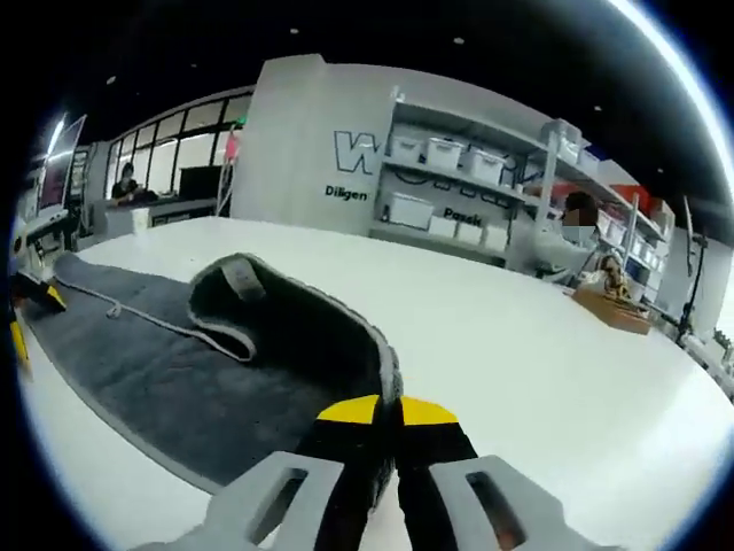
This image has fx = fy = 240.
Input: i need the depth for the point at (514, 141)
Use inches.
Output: Looking through the camera, the point at (514, 141) is about 69.5in away.
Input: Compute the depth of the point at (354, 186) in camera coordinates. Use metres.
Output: The z-distance from the camera to the point at (354, 186) is 2.430m.
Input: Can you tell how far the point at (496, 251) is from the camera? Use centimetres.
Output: The distance from the camera to the point at (496, 251) is 208.9cm.
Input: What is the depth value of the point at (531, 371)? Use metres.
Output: Measured from the camera, the point at (531, 371) is 0.247m away.
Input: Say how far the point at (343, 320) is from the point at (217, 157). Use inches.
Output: The Euclidean distance from the point at (343, 320) to the point at (217, 157) measures 160.1in.
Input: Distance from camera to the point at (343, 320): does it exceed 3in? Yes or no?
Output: Yes
